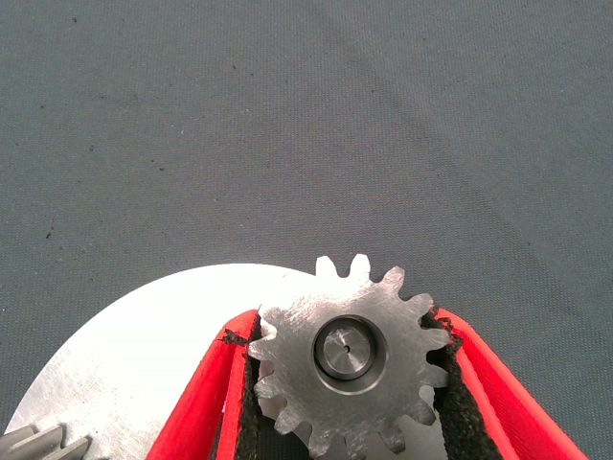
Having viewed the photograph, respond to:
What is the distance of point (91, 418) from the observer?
0.347 ft

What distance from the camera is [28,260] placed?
0.12 metres

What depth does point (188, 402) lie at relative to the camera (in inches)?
2.51

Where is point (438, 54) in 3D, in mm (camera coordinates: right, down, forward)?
(48, -65, 140)

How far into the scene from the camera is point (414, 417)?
0.07 meters

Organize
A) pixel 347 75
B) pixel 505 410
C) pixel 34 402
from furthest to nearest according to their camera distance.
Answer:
1. pixel 347 75
2. pixel 34 402
3. pixel 505 410

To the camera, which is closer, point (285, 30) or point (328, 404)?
point (328, 404)

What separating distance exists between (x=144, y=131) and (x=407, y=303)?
0.11 metres

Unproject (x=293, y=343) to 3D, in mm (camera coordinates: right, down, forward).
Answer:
(-4, 24, 73)

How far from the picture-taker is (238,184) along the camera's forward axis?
4.99 inches

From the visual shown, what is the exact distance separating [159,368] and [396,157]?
104 millimetres

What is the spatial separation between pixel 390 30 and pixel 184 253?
0.369 feet

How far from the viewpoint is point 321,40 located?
0.14m

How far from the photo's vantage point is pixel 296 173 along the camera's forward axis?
0.13 metres

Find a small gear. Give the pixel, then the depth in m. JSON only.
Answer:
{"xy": [348, 353], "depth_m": 0.077}

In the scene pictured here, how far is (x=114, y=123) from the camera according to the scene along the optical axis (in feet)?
0.42

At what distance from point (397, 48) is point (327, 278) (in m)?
0.10

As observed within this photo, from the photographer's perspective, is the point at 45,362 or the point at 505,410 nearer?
the point at 505,410
